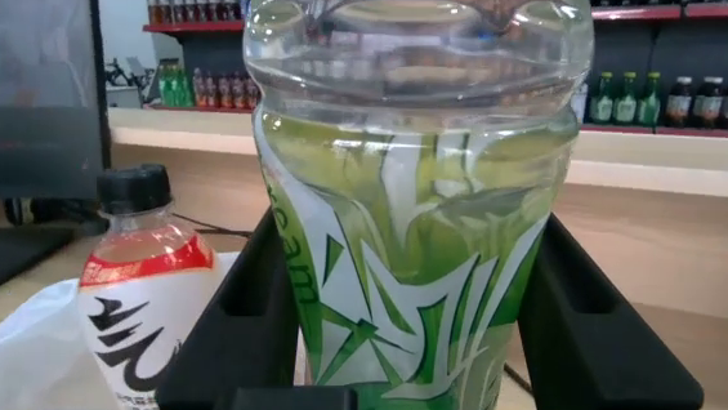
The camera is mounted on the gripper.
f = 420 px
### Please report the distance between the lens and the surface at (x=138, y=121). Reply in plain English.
The distance from the camera to the surface at (x=138, y=121) comes out to 21.4 inches.

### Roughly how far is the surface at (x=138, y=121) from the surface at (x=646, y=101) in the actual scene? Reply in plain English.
In the real scene, the surface at (x=138, y=121) and the surface at (x=646, y=101) are separated by 70.2 inches, point to point.

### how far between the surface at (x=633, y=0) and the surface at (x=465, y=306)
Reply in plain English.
In the real scene, the surface at (x=633, y=0) and the surface at (x=465, y=306) are separated by 77.1 inches, point to point.

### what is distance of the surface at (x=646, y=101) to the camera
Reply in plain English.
The distance from the camera to the surface at (x=646, y=101) is 63.4 inches.

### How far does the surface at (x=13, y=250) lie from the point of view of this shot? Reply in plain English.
The distance between the lens and the surface at (x=13, y=250) is 23.1 inches.

